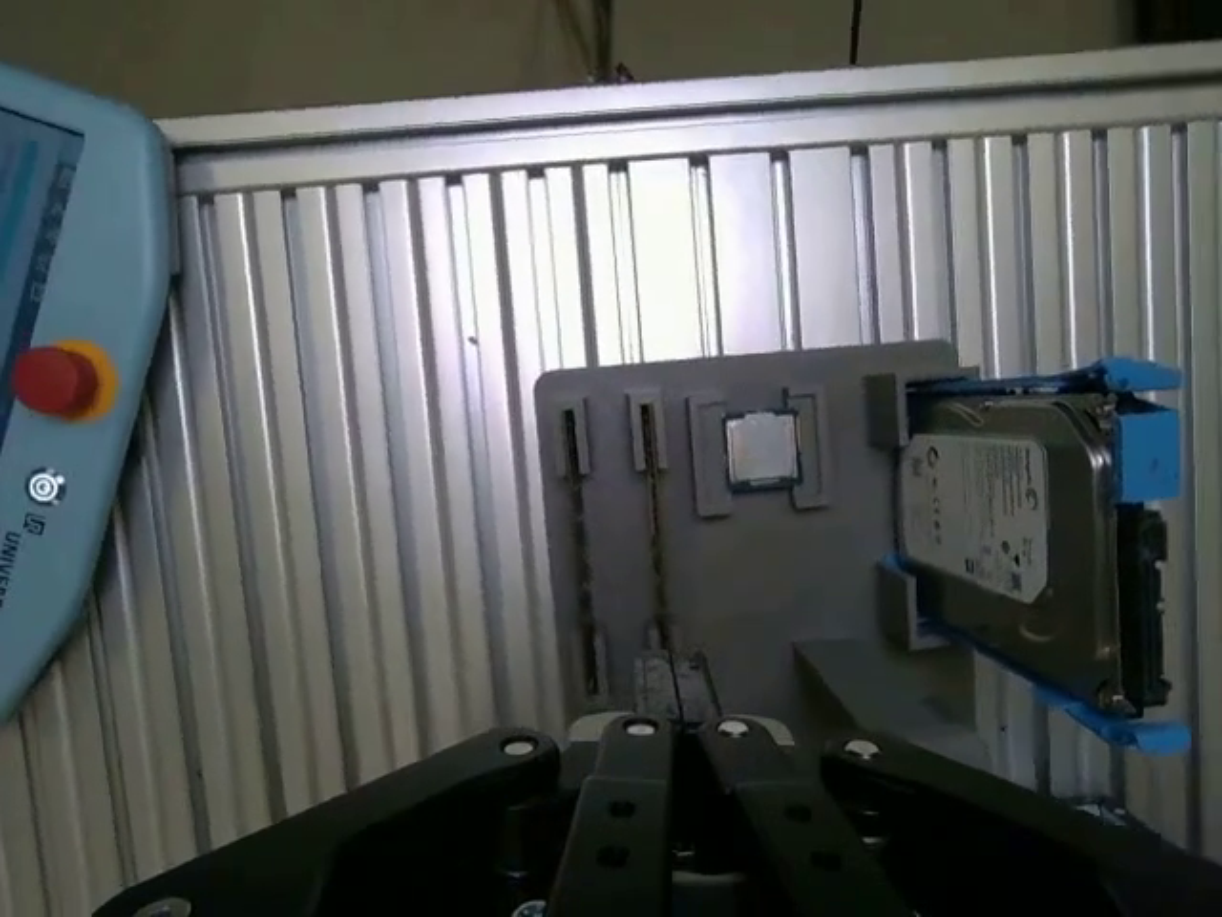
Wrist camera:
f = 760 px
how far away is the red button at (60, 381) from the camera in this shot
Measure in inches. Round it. approx. 12 inches
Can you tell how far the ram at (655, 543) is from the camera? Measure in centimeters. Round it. approx. 36 centimeters
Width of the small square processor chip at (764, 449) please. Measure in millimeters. approx. 33 millimeters
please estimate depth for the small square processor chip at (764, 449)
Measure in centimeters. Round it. approx. 35 centimeters
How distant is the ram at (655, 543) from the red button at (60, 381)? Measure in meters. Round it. approx. 0.27 meters
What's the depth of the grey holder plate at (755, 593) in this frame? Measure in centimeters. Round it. approx. 37 centimeters
